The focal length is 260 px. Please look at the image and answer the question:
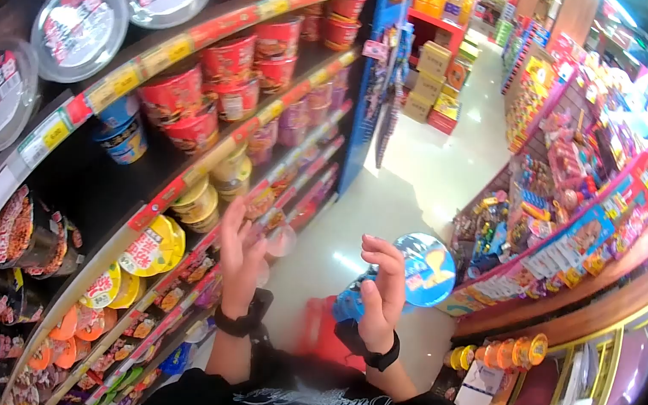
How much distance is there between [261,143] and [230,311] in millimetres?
517

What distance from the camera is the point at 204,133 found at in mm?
477

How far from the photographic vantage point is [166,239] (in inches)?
18.37

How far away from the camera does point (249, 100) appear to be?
538 mm

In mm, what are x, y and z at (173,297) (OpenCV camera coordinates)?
(-502, 339, 750)

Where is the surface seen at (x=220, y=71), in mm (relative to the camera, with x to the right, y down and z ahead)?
(-200, -254, 436)

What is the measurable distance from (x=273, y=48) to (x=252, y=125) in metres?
0.194

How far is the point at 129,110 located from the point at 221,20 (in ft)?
0.858

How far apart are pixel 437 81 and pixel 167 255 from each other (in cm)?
225.8

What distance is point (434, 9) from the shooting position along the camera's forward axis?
5.289 feet

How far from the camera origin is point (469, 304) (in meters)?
1.188

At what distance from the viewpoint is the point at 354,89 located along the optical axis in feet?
3.446

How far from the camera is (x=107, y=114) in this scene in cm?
36.2

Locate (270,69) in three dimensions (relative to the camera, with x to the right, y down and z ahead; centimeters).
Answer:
(-12.6, -31.9, 56.1)

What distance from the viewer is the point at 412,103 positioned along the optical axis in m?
2.236

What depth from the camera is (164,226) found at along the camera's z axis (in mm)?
468
